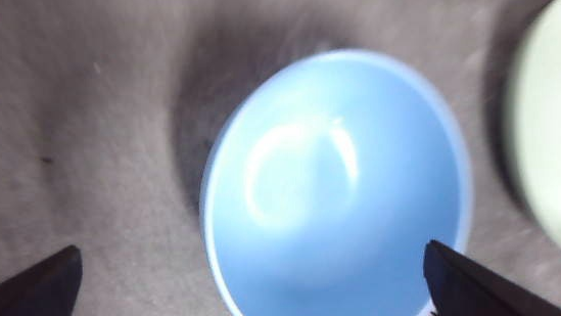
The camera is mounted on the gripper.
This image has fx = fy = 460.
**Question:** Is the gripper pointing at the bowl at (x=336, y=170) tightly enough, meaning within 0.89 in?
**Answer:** no

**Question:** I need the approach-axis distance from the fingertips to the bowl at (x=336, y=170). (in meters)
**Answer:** about 0.135 m

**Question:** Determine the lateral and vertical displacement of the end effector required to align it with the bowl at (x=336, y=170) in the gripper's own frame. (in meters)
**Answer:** right by 0.045 m / down by 0.034 m

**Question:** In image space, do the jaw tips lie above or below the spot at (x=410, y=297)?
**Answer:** above

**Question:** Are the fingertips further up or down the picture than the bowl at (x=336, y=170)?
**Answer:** down

